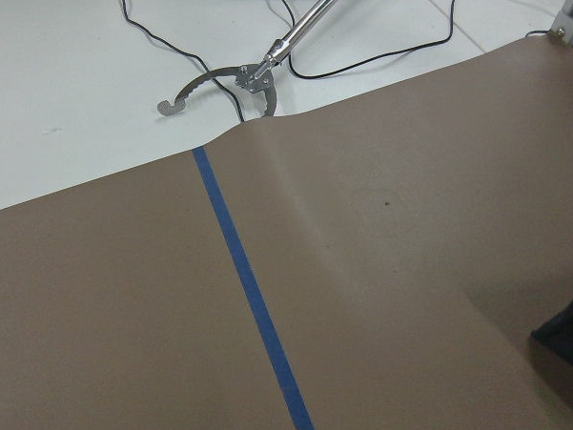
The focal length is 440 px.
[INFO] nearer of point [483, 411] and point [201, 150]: Point [483, 411].
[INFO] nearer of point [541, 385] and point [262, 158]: Point [541, 385].
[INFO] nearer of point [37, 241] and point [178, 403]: Point [178, 403].
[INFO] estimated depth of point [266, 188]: 36 cm.
